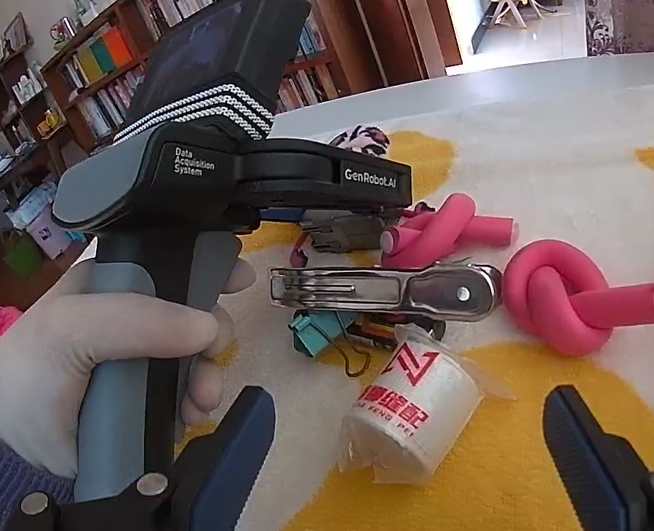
<question>Using depth, how far is point 578,52 from point 255,237?</question>
<answer>Best guess: 266.1 cm.</answer>
<question>Using depth, how far is point 357,115 from point 222,193?</question>
<answer>Best guess: 38.1 cm.</answer>
<question>Using depth, how far is point 80,49 from point 427,187?</question>
<answer>Best guess: 208.0 cm.</answer>
<question>how far away is point 291,367 from the camera in this shot</question>
<answer>About 22.8 cm from the camera.</answer>
<question>Tell me the distance from the camera to point 427,187.</question>
<answer>Point 427,187 sits about 30.7 cm away.</answer>
<question>How far away from the viewer does point 222,193 sit?</question>
<answer>Depth: 14.0 cm.</answer>
<question>By how much does the camera's distance to point 578,52 exceed its distance to point 255,237?</question>
<answer>It's 178.8 cm deeper.</answer>
